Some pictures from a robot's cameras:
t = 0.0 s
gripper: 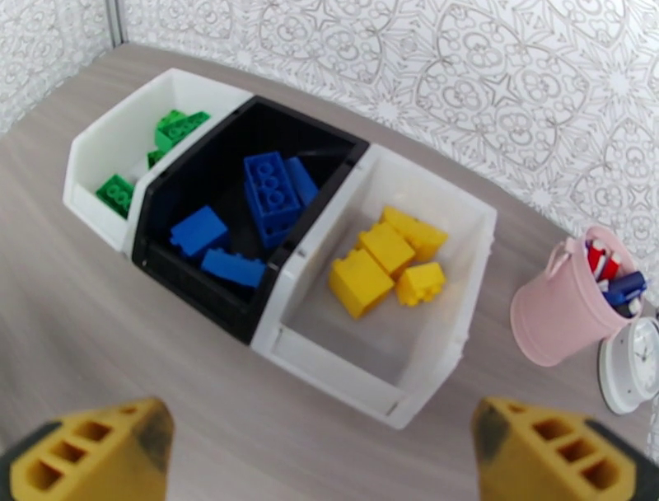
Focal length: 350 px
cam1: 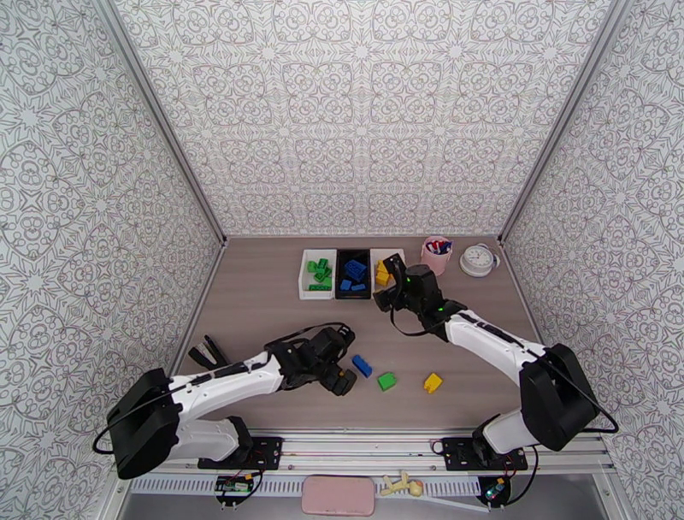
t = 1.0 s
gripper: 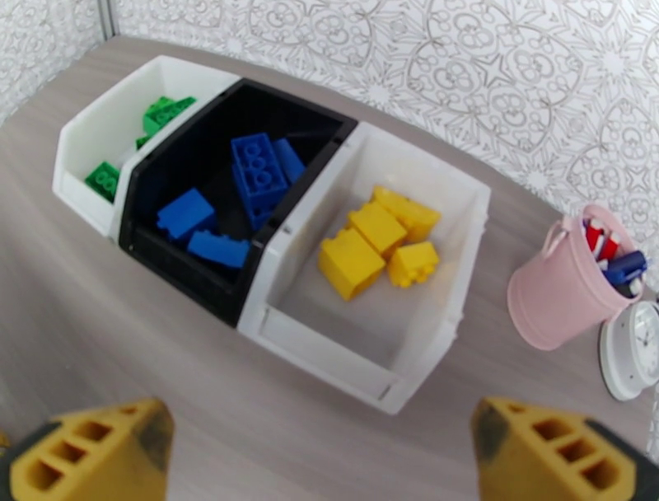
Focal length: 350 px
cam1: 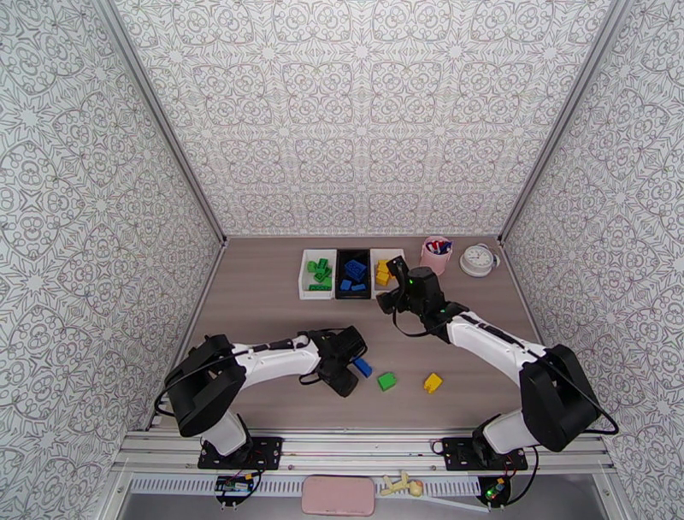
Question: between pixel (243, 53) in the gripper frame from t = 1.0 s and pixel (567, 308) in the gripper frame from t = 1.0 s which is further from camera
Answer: pixel (243, 53) in the gripper frame from t = 1.0 s

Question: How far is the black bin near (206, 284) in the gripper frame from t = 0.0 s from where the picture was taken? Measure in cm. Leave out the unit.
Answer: 22.9

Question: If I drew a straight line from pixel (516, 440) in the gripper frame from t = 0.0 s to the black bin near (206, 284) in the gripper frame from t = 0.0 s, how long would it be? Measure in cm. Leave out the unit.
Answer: 21.0

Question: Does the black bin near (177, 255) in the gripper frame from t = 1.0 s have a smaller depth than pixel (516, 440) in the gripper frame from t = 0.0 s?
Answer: No.

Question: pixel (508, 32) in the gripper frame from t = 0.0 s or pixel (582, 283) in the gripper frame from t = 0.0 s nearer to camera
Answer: pixel (582, 283) in the gripper frame from t = 0.0 s

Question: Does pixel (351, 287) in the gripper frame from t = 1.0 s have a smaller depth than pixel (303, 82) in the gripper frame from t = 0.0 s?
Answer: Yes.

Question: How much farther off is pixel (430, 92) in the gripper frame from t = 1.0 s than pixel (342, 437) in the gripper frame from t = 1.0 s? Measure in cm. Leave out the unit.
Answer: 16.5

